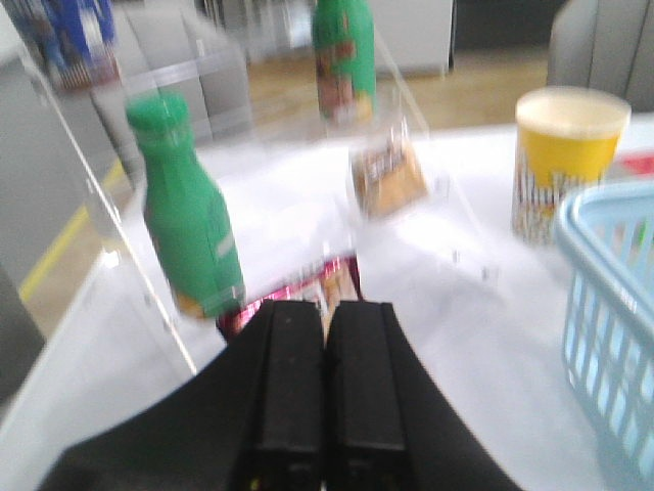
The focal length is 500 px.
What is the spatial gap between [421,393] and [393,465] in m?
0.016

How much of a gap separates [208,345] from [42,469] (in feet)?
0.619

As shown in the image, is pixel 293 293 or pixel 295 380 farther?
pixel 293 293

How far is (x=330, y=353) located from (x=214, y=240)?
1.069 ft

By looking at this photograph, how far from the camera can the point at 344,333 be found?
0.326ft

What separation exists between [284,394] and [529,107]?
0.598 meters

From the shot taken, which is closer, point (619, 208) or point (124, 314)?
point (619, 208)

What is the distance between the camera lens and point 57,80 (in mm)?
438

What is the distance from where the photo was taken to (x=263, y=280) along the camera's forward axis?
65.4 cm

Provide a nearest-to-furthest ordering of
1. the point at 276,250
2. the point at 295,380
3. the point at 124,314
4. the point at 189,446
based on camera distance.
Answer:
the point at 189,446, the point at 295,380, the point at 124,314, the point at 276,250

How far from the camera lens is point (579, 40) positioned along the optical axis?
1273 mm

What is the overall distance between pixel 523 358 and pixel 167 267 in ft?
1.199

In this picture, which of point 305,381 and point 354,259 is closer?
point 305,381

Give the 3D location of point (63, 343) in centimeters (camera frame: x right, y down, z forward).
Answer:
(-31.1, 14.2, 59.5)

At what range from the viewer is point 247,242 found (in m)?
0.725

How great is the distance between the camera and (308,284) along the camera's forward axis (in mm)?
450

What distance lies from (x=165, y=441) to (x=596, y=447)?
0.477 metres

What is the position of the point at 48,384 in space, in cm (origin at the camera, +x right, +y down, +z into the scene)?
(-30.3, 17.5, 54.8)

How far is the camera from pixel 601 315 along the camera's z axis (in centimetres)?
39.6

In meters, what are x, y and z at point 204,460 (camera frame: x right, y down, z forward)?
(-0.015, 0.029, 0.063)

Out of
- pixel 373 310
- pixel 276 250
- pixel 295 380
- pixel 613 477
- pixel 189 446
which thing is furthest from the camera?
pixel 276 250

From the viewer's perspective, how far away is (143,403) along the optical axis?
0.517 m

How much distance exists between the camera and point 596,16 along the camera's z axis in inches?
48.45
